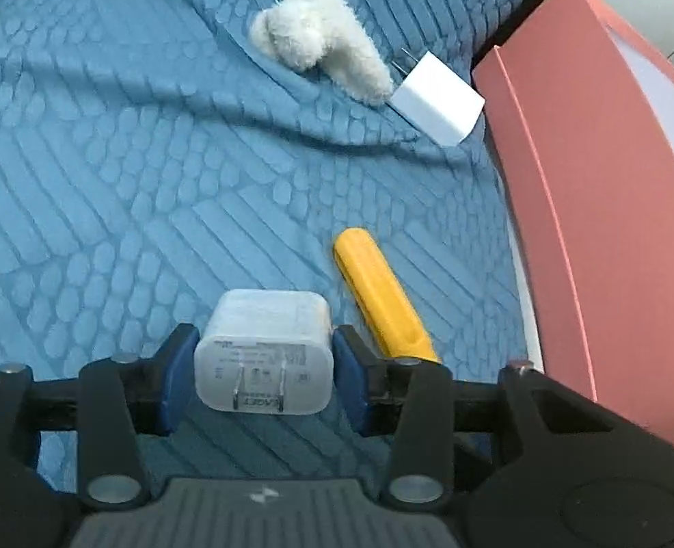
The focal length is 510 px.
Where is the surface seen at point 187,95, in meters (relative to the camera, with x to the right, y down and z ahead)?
(-0.073, -0.089, 0.240)

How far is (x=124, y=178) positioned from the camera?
8.54 inches

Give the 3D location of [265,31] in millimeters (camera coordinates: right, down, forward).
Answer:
(-39, -140, 275)

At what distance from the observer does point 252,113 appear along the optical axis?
25.9cm

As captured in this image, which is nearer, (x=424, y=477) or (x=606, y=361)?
(x=424, y=477)

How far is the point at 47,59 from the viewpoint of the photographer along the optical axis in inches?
8.16

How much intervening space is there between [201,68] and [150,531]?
0.26 meters

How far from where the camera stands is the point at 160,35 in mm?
262

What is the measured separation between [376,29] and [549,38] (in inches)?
5.12

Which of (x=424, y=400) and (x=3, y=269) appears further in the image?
(x=3, y=269)

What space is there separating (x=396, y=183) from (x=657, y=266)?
157mm

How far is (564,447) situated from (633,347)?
0.21 m

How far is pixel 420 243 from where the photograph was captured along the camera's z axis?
0.940 feet

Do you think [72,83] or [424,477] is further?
[72,83]

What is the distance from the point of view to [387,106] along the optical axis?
1.069 ft

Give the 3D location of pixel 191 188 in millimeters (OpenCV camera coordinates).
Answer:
(-67, -39, 233)

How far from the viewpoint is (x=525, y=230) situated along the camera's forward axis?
1.074 feet

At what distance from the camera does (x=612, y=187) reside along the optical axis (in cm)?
27.1

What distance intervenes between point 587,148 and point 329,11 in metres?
0.18

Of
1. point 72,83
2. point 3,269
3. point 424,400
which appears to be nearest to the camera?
point 424,400

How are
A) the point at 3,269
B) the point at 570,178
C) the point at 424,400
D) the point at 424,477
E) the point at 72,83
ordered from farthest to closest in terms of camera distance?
the point at 570,178 > the point at 72,83 > the point at 3,269 > the point at 424,400 > the point at 424,477

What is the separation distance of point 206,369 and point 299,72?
0.22 meters

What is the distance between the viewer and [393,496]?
0.215ft
